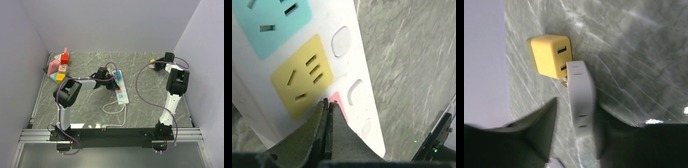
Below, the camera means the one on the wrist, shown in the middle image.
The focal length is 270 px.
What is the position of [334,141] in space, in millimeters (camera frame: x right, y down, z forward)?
(-3, 19, 91)

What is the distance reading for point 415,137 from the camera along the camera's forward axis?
16.97 inches

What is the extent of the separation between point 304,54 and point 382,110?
7.13 inches

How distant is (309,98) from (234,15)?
0.06m

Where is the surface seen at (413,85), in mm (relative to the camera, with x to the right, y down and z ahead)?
(90, 1, 352)

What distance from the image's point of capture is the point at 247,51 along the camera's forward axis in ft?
0.34

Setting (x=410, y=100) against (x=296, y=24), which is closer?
(x=296, y=24)

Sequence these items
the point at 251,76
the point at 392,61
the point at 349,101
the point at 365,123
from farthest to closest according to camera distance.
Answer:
1. the point at 392,61
2. the point at 365,123
3. the point at 349,101
4. the point at 251,76

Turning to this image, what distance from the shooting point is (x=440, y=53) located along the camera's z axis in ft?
1.32

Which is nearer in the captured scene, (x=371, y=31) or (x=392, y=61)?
(x=371, y=31)

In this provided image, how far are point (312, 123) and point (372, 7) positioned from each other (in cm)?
14.0

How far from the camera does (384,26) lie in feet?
0.80

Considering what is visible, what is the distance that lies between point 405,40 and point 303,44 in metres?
0.18

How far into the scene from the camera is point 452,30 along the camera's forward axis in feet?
1.36

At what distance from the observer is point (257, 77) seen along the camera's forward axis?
0.369ft

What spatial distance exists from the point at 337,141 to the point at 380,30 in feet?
0.55

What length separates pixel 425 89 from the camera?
0.40 meters

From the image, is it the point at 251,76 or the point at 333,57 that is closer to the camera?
the point at 251,76

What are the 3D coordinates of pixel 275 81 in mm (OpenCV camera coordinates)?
(-31, -1, 120)

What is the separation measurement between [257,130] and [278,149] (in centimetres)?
6.8

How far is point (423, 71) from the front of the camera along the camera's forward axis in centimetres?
36.4

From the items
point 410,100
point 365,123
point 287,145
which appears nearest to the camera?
point 287,145

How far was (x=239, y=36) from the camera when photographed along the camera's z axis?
100mm
